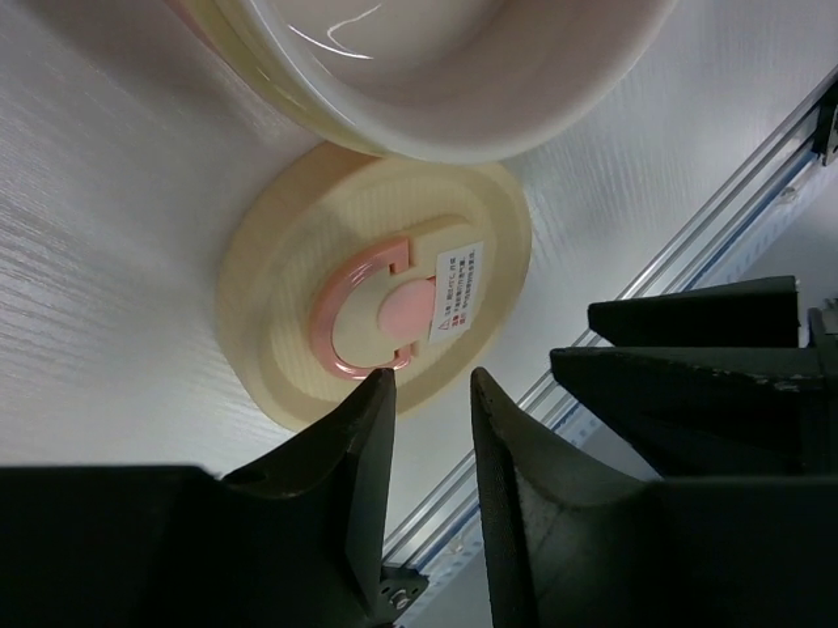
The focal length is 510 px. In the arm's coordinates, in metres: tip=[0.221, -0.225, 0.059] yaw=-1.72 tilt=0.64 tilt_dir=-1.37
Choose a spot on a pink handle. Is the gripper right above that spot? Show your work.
Pink handle: at (390, 254)
Going straight down, the gripper lands at: (374, 323)
Offset right in the picture: about 0.009 m
Offset up in the picture: about 0.024 m
Picture right, in the arm's axes = (cos(yaw), sin(yaw)) = (cos(-1.72), sin(-1.72)) = (-0.149, -0.989)
Picture up, in the arm's axes = (-sin(yaw), cos(yaw)) = (0.989, -0.149)
Move = offset right * picture right + offset up * picture up = 0.009 * (-0.149, -0.989) + 0.024 * (0.989, -0.149) = (0.022, -0.012) m
Target = tip + move = (0.221, -0.225) + (0.022, -0.012) = (0.243, -0.237) m
Length of the move = sqrt(0.022^2 + (-0.012)^2) = 0.025 m
Lined up (within 0.02 m)? 0.025 >= 0.02, so no
